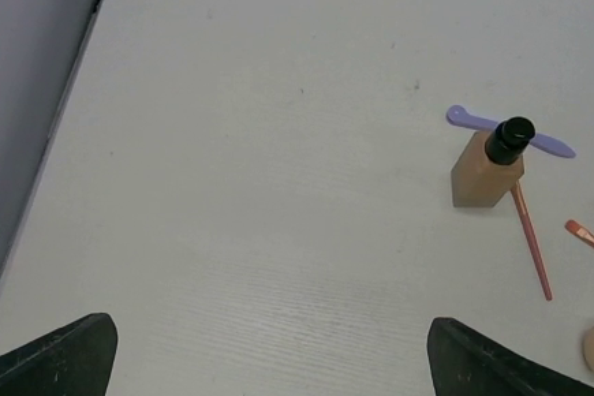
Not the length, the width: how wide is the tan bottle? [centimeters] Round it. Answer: 4
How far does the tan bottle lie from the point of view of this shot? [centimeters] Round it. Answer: 35
